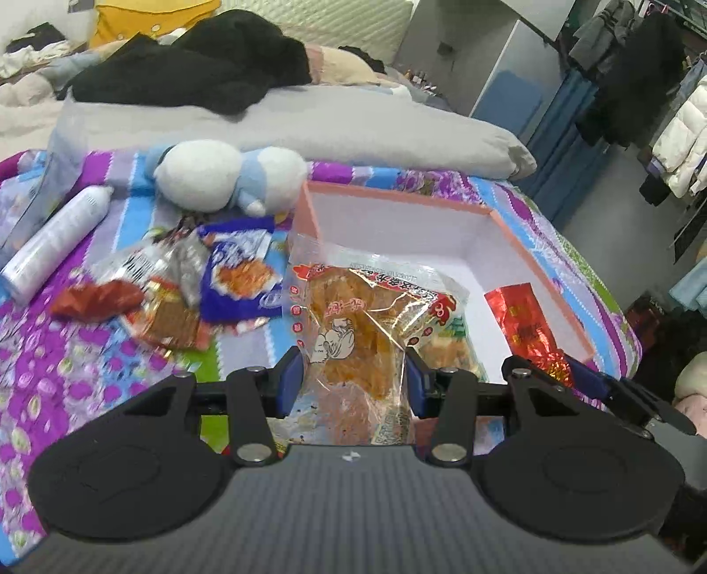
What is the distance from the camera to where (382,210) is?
1.544 feet

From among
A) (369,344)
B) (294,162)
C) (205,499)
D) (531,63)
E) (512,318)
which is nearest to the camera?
(205,499)

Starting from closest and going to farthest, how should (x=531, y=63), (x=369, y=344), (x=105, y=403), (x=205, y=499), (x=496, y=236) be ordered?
(x=205, y=499)
(x=369, y=344)
(x=105, y=403)
(x=496, y=236)
(x=531, y=63)

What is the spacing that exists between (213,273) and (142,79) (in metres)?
0.55

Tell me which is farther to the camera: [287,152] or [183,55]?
[183,55]

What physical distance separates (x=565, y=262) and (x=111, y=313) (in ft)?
3.23

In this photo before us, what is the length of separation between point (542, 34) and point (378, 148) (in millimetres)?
1853

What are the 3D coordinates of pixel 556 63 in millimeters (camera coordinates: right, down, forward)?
(1437, -1514, 1633)

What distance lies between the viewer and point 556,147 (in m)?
2.03

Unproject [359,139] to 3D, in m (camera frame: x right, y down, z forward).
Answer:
(0.015, -0.303, 0.682)

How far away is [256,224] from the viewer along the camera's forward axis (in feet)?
1.47

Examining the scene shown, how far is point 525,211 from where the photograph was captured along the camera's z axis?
907 mm

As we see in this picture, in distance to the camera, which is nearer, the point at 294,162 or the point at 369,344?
the point at 369,344

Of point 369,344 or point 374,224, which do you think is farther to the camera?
point 374,224

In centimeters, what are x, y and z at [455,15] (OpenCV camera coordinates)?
(68.6, -175.2, 161.3)

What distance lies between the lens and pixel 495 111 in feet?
5.49

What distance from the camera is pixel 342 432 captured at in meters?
0.13

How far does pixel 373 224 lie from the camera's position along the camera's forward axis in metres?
0.49

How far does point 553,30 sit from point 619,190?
120.2cm

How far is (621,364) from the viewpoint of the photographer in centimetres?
56.5

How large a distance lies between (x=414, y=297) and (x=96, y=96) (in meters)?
0.79

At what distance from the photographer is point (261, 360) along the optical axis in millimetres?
349

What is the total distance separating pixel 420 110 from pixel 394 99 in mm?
93
